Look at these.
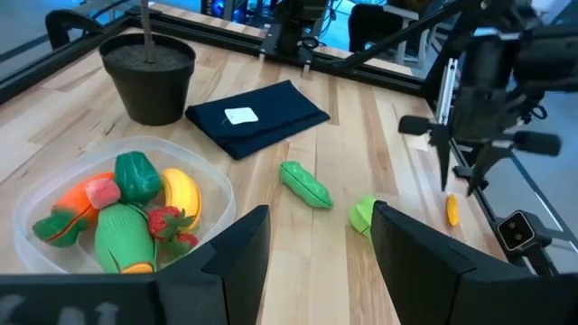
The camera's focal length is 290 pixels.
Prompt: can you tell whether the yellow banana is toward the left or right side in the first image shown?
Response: left

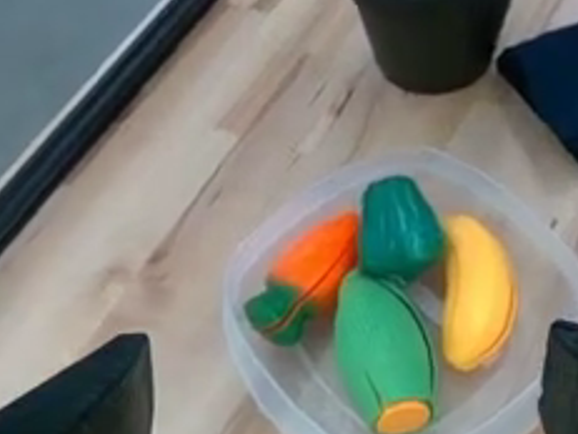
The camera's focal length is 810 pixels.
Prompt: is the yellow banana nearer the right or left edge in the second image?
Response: right

